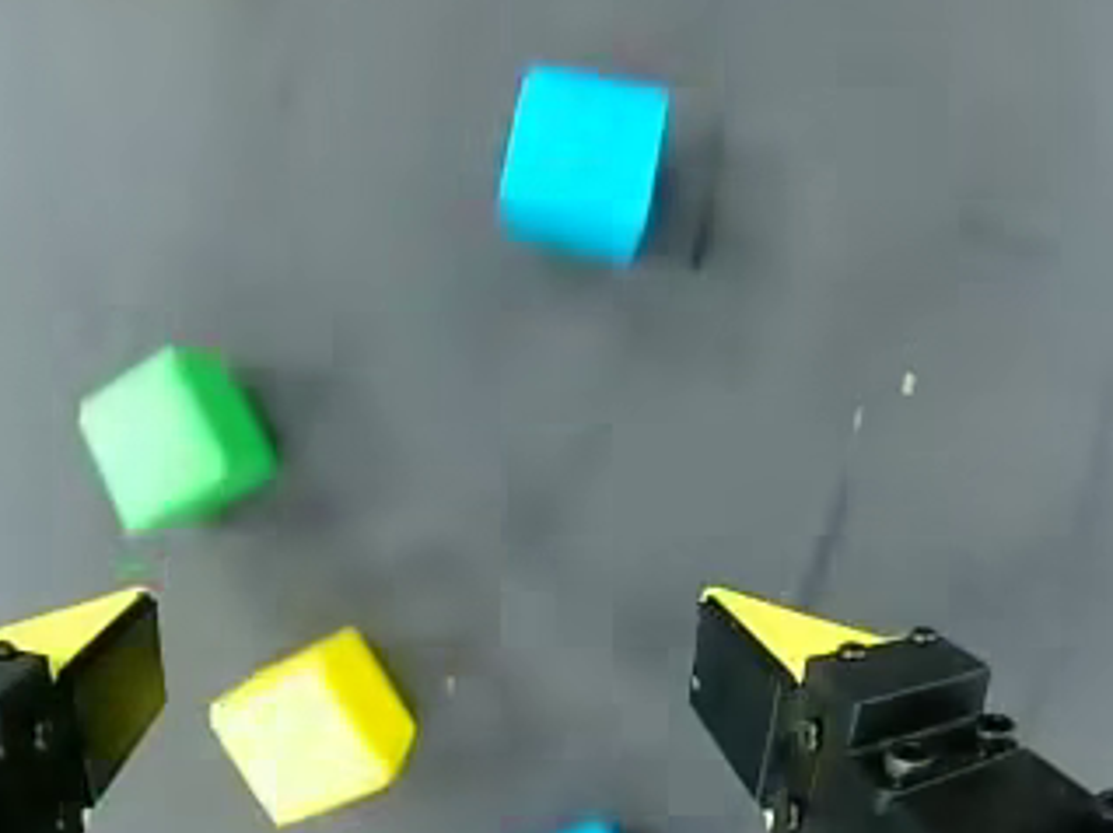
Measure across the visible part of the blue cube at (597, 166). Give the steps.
Actual size ~ 3.0 cm
Edge pixels: (509, 149), (657, 178)
Size in the image = sqrt((657 - 509)**2 + (178 - 149)**2) = 151 px
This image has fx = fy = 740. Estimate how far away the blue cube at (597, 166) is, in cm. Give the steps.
Distance from the camera = focal length * actual size / size in the image = 740 * 3.0 / 151 = 14.7 cm
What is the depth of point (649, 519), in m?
0.160
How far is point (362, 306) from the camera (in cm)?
17.6
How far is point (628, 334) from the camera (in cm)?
16.6
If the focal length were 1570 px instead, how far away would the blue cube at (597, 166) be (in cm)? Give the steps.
Distance from the camera = focal length * actual size / size in the image = 1570 * 3.0 / 151 = 31.2 cm
